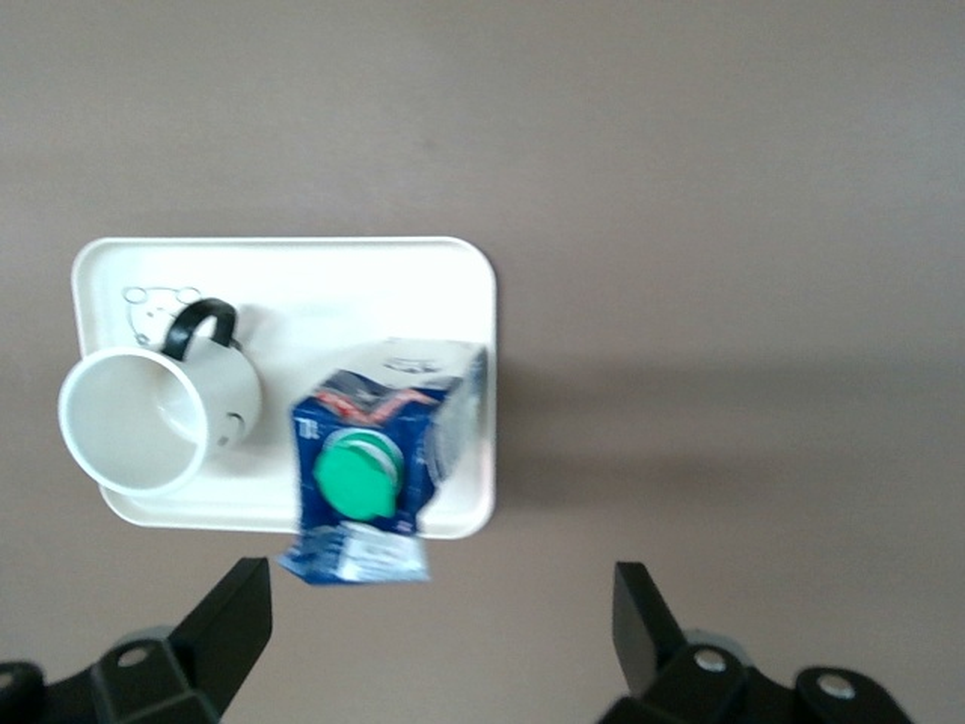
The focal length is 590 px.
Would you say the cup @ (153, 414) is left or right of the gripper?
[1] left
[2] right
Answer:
1
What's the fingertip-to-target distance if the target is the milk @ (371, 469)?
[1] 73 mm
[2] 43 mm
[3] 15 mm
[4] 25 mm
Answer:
1
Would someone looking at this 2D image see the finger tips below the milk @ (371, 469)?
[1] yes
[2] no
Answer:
1
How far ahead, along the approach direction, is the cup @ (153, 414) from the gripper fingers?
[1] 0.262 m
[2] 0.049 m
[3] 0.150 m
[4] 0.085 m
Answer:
1
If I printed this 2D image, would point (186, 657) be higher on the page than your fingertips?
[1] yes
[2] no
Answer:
2
